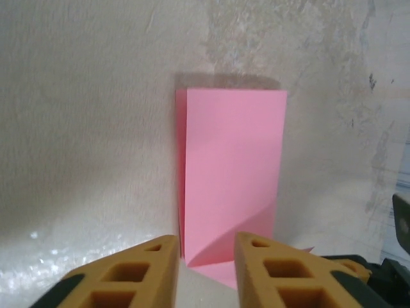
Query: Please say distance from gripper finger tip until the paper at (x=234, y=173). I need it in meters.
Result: Roughly 0.074 meters.
